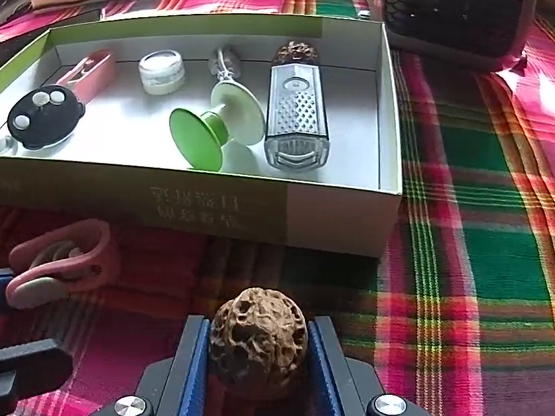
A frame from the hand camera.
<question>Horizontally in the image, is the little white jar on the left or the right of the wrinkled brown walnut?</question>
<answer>left</answer>
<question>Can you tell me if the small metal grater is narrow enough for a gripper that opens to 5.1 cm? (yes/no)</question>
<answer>yes</answer>
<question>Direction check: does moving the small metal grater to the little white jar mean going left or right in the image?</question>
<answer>left</answer>
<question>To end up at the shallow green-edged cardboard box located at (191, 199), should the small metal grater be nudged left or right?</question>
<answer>left</answer>
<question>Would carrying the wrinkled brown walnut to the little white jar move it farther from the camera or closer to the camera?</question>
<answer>farther</answer>
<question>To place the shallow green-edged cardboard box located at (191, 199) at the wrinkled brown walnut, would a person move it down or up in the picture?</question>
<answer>down</answer>
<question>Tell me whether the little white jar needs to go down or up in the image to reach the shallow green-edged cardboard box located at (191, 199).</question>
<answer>down</answer>
